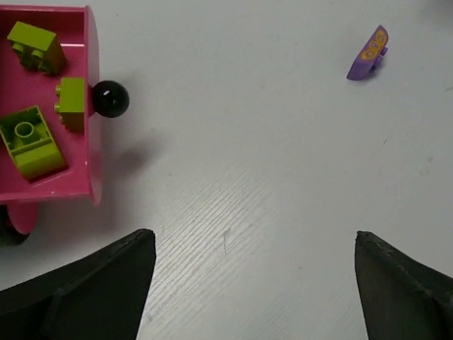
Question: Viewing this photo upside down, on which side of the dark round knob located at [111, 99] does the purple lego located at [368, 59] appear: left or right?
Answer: left

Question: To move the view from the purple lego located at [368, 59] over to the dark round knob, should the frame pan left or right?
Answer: left

